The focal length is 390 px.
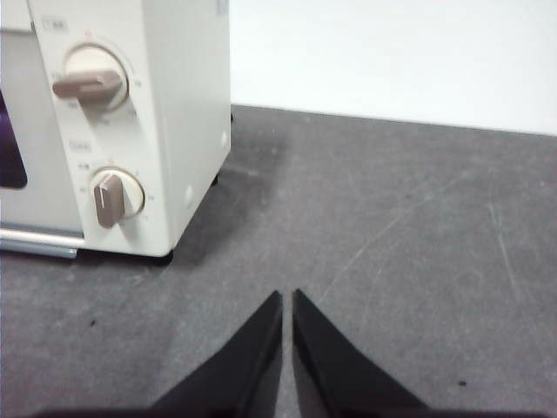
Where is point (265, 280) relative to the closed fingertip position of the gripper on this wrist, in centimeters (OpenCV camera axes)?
(-1.8, 3.0, 19.6)

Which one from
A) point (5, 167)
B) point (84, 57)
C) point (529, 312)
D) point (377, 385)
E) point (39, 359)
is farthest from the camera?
point (529, 312)

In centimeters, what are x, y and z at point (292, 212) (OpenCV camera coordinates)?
(0.8, 0.5, 41.3)

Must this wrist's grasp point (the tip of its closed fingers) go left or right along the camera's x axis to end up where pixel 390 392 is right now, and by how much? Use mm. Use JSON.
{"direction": "right", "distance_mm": 17}

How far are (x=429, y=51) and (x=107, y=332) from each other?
0.62 meters

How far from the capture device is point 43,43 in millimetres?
220

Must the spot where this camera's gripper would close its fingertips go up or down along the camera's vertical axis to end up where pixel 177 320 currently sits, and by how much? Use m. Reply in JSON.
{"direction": "down", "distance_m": 0.050}

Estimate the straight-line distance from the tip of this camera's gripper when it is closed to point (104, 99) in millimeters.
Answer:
168

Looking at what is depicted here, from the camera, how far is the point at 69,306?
28.0 centimetres

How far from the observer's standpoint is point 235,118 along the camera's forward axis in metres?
0.65

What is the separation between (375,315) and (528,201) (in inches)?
11.80

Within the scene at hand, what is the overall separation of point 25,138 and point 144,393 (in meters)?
0.18

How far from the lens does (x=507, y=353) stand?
27.6 centimetres

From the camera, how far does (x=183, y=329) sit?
0.27 metres

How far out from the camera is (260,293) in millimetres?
307

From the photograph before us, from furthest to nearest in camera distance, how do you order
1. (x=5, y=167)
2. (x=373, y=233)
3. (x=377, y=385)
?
(x=373, y=233) > (x=5, y=167) > (x=377, y=385)

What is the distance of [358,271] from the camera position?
1.112ft

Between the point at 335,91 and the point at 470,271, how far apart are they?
0.43 m

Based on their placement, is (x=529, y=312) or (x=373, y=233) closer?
(x=529, y=312)

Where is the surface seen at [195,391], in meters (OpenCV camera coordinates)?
(-0.016, 0.032, 0.069)

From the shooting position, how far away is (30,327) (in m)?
0.26

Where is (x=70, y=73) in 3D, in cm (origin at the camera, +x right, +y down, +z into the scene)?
(-12.2, -7.6, 22.4)

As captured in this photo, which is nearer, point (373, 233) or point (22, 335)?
point (22, 335)

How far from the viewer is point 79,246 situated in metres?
0.29

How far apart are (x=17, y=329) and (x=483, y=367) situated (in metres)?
0.31

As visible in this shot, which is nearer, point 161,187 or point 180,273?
point 161,187

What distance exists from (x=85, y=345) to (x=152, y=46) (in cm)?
19.0
